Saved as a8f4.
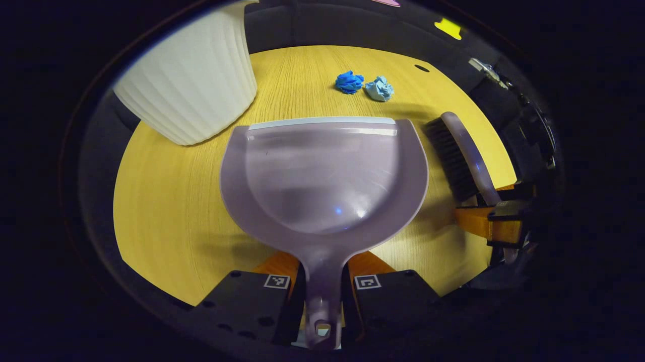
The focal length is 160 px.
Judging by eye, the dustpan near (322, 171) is 16.4 cm from the camera.
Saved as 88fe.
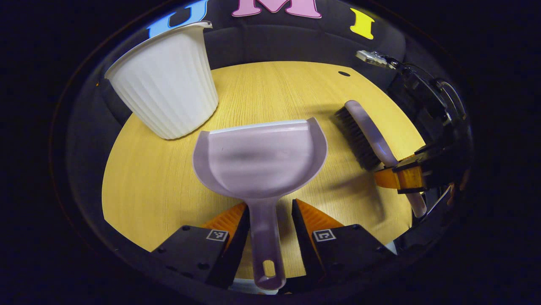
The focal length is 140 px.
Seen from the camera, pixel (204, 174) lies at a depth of 13.4 cm.
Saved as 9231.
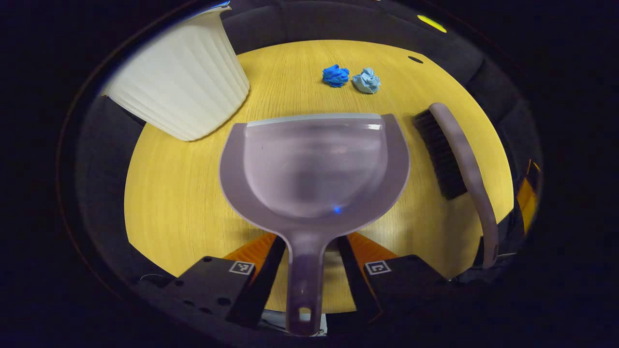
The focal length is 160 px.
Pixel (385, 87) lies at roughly 21.5 cm from the camera.
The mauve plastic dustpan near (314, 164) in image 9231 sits 17.0 cm from the camera.
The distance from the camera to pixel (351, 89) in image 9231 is 21.8 cm.
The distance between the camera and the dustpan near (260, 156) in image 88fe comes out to 15.9 cm.
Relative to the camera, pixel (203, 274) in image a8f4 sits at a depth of 13.6 cm.
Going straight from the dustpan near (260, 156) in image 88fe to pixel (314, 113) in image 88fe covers 11.2 cm.
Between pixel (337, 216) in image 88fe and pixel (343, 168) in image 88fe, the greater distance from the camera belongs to pixel (343, 168) in image 88fe.
